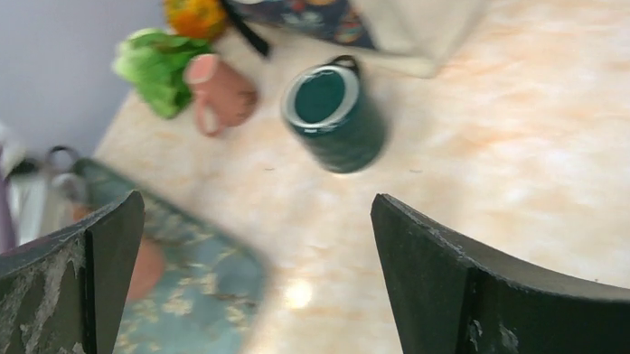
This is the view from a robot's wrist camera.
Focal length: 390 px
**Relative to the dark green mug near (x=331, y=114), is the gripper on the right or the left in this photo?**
Left.

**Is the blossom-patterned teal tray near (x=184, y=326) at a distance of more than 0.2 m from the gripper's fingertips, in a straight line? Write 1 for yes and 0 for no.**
1

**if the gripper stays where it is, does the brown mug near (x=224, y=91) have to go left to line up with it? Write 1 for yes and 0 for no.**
0

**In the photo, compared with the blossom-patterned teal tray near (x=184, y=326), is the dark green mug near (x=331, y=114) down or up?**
Up.

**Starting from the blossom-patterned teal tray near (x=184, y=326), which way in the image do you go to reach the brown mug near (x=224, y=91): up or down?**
Up.

